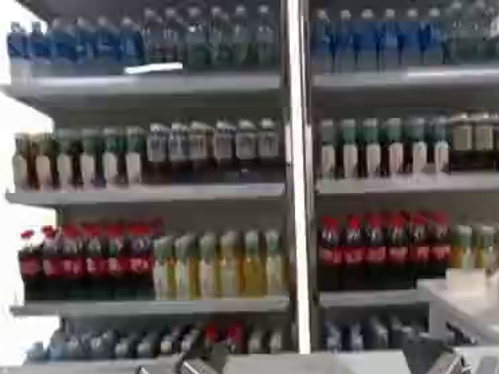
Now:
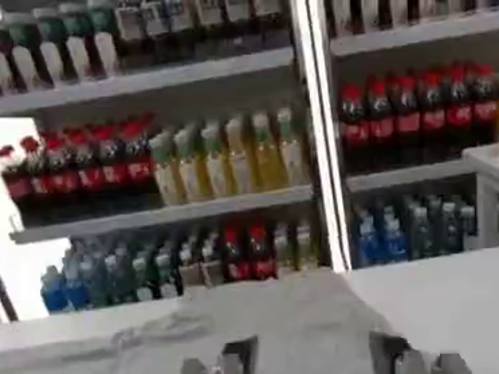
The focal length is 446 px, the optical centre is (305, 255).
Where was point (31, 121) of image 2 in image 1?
[54, 214]
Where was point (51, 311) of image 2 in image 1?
out of view
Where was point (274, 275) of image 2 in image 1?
out of view
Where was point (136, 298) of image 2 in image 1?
out of view
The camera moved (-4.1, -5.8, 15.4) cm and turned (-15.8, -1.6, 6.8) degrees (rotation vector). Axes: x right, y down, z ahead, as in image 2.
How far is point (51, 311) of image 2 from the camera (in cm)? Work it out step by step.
In image 1: out of view, so can't triangulate
Depth ≈ 136.3 cm
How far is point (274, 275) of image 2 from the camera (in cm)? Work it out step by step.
In image 1: out of view, so can't triangulate
Depth ≈ 132.7 cm
